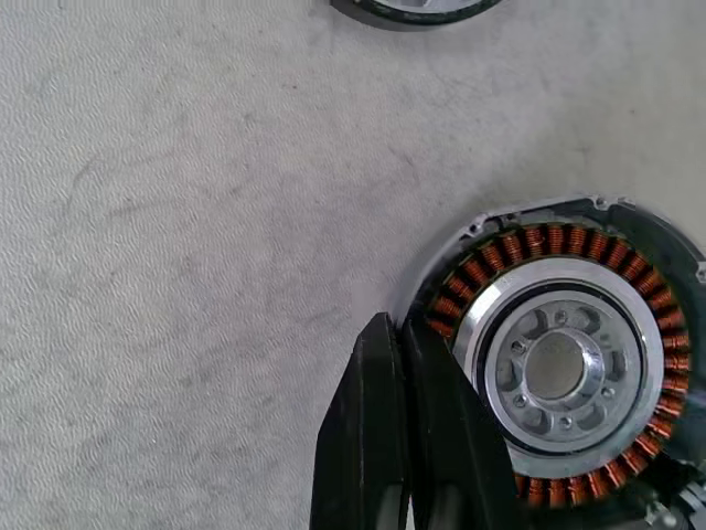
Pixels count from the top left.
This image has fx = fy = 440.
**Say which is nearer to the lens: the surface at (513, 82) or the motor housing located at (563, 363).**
motor housing located at (563, 363)

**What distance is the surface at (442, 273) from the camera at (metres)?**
0.100

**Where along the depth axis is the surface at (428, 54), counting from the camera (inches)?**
5.3

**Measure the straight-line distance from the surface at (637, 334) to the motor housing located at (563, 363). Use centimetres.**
1.8

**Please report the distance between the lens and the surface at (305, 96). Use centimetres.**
12.2

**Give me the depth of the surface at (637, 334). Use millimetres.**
102

